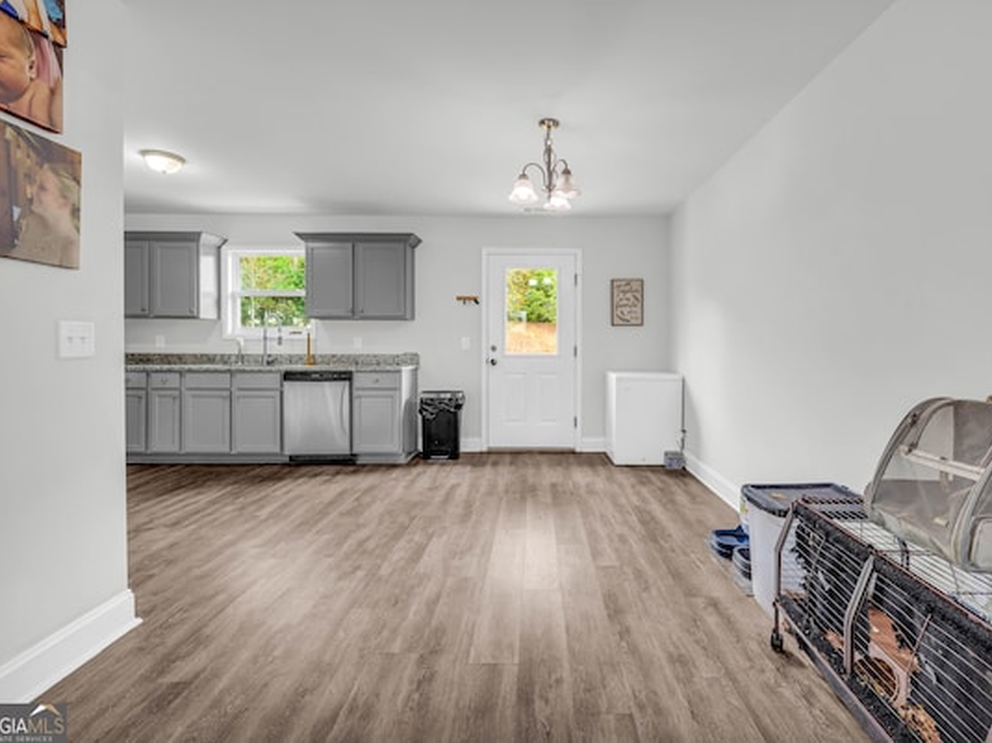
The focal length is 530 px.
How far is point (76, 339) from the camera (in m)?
1.830
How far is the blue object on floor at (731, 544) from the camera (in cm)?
277.5
